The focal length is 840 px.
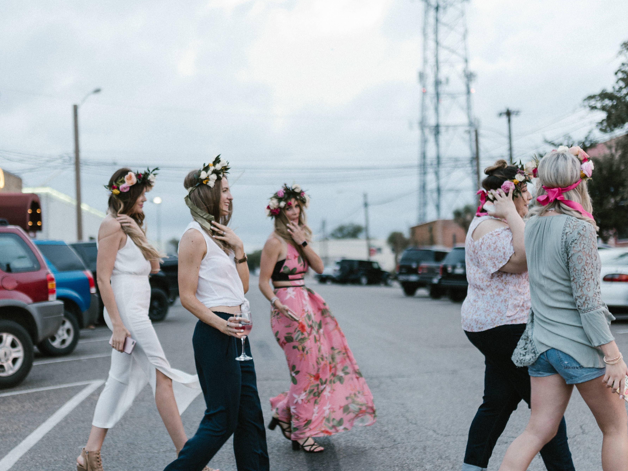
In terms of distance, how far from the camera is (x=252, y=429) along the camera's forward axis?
13.4 ft

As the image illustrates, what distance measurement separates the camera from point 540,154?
4647 millimetres

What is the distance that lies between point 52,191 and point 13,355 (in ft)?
127

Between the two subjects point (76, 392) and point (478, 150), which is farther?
point (478, 150)

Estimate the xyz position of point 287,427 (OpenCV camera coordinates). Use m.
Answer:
(-0.19, 1.36, 5.86)

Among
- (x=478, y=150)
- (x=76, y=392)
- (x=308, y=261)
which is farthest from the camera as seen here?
(x=478, y=150)

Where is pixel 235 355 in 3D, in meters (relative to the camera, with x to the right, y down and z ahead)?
(-0.38, 0.58, 4.04)

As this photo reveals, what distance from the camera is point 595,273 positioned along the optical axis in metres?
3.63

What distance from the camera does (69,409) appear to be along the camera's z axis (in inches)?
295

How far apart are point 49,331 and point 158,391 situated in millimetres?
4803

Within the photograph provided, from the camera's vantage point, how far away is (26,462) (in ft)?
18.1

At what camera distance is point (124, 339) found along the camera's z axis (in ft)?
16.6

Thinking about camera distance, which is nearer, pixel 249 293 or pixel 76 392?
pixel 76 392

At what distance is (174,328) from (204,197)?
12360mm

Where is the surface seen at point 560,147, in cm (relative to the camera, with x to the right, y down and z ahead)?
(111, -40, 382)

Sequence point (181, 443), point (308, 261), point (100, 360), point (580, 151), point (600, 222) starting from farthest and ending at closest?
1. point (600, 222)
2. point (100, 360)
3. point (308, 261)
4. point (181, 443)
5. point (580, 151)

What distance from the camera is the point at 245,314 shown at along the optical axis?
4.14m

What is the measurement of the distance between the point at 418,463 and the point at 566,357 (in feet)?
6.55

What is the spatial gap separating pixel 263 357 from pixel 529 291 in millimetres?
7295

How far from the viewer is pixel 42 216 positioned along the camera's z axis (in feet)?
106

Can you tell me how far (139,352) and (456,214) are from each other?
71.6 metres

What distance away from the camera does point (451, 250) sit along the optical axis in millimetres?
25516

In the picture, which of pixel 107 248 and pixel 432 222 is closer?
pixel 107 248
